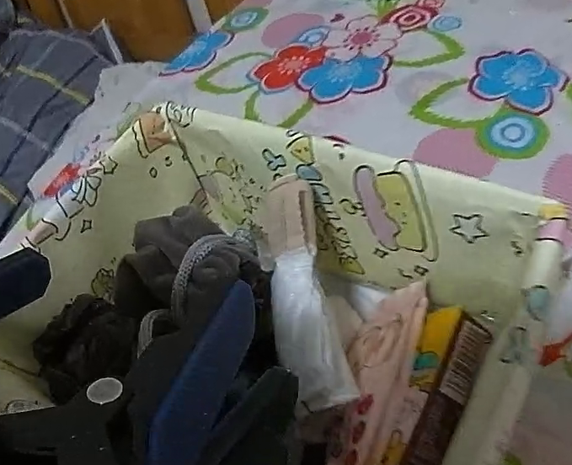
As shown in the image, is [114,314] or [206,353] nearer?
[206,353]

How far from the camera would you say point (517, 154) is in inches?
11.69

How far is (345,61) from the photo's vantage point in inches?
16.11

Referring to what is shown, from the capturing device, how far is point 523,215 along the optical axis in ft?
0.526

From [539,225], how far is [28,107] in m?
0.909

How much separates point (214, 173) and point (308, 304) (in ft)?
0.333

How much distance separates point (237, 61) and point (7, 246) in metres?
0.256

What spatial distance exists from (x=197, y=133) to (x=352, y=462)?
15.7cm

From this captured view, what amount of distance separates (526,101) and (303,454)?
0.902 feet

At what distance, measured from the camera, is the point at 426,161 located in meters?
0.314

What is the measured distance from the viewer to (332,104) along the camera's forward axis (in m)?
0.375

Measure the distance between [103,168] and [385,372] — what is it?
151mm

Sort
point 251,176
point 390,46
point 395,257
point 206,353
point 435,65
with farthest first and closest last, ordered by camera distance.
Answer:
point 390,46, point 435,65, point 251,176, point 395,257, point 206,353

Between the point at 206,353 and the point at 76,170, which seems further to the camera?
the point at 76,170

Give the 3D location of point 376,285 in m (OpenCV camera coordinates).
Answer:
(0.041, 0.025, 0.237)

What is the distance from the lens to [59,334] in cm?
20.0

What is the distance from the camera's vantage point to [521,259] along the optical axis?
0.176 metres

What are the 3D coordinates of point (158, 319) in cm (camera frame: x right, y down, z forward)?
(-4.8, 3.2, 18.6)

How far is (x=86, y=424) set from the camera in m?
0.077

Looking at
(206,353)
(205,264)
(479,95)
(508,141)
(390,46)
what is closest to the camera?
(206,353)

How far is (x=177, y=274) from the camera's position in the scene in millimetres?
194

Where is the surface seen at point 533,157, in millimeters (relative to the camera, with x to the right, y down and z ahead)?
(151, -44, 291)
